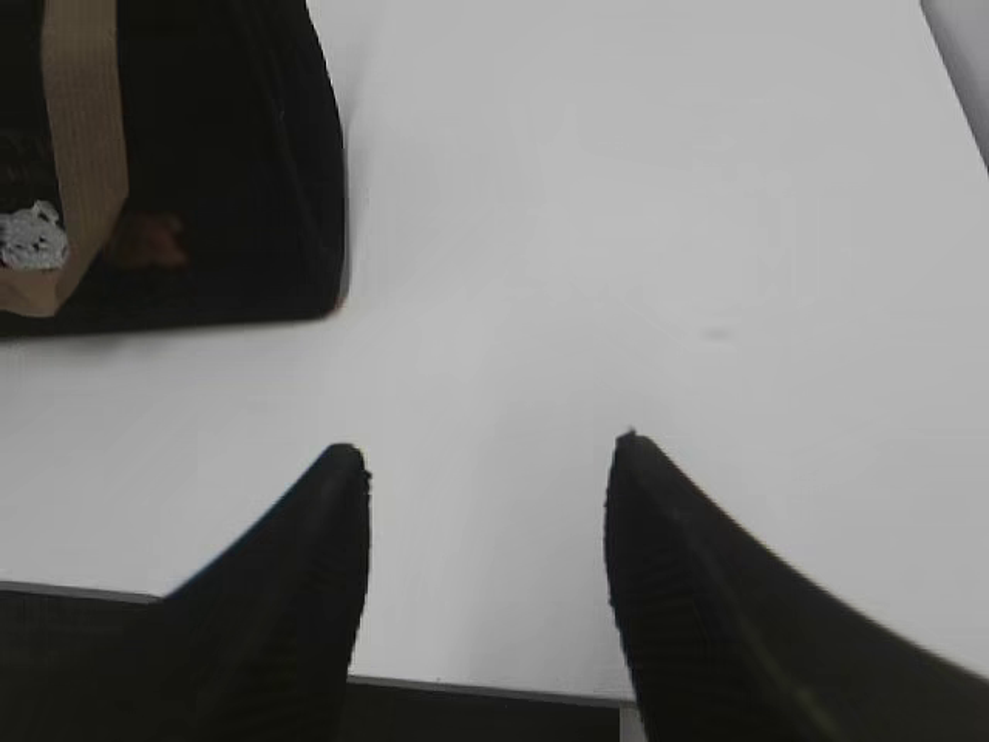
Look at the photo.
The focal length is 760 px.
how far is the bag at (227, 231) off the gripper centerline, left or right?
Left by 11.7 cm
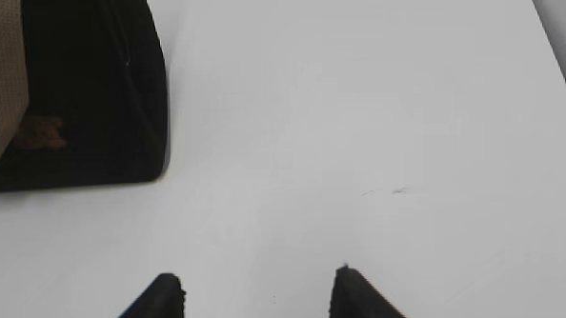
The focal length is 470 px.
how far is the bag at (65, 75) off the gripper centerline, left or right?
Left by 12.3 cm
